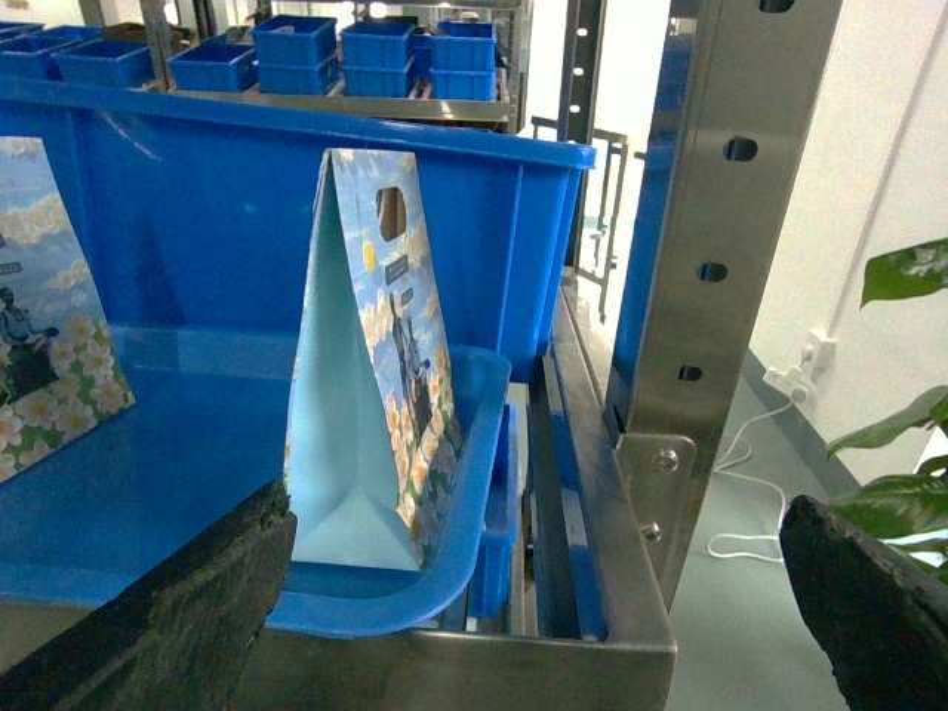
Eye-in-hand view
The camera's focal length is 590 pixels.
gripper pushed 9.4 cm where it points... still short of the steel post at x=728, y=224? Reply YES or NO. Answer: YES.
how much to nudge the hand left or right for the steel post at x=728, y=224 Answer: 3.4 in to the right.
